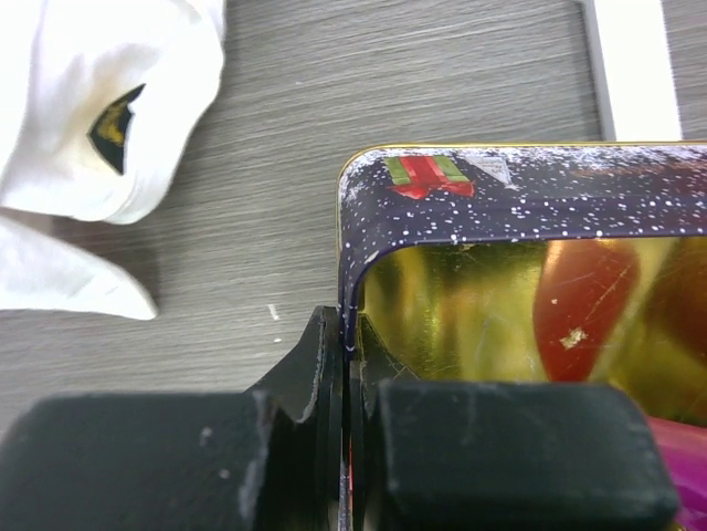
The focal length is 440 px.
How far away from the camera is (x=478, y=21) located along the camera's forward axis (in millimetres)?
260

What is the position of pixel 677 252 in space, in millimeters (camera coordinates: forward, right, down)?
(172, 130, -6)

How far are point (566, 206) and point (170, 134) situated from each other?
0.723 ft

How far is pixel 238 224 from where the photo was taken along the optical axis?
10.98 inches

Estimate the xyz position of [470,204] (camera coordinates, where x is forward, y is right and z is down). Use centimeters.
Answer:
(10.0, 2.7, -1.5)

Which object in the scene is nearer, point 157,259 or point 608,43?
point 608,43

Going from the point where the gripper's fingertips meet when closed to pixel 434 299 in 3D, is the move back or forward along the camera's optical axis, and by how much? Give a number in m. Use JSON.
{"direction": "forward", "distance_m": 0.025}

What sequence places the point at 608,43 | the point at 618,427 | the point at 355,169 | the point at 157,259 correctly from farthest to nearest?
1. the point at 157,259
2. the point at 608,43
3. the point at 355,169
4. the point at 618,427

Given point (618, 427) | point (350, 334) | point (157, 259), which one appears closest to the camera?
point (618, 427)

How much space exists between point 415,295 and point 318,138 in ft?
0.474

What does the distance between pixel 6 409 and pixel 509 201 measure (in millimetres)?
363

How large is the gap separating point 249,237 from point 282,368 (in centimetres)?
19.5

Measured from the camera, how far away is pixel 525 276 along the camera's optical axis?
0.581 feet

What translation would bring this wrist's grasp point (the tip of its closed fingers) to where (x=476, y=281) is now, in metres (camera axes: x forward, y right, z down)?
(0.028, 0.053, -0.013)

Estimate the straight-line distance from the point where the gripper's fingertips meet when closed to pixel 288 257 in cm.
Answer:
13.2

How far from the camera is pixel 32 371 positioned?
29.8 cm

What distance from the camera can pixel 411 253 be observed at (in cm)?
16.6

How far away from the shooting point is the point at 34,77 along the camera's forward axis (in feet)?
0.582

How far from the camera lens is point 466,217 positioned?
0.097 metres

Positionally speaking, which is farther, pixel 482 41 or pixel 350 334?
pixel 482 41

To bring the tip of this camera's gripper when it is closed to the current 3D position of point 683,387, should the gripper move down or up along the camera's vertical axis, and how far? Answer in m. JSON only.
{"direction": "down", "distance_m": 0.036}

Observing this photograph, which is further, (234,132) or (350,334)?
(234,132)

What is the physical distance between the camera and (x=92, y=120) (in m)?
0.210

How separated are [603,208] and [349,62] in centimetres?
21.7

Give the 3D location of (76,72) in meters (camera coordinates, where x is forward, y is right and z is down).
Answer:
(0.189, -0.122, -0.086)

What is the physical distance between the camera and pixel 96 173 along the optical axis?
8.72 inches

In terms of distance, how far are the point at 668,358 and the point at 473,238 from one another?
6.26 inches
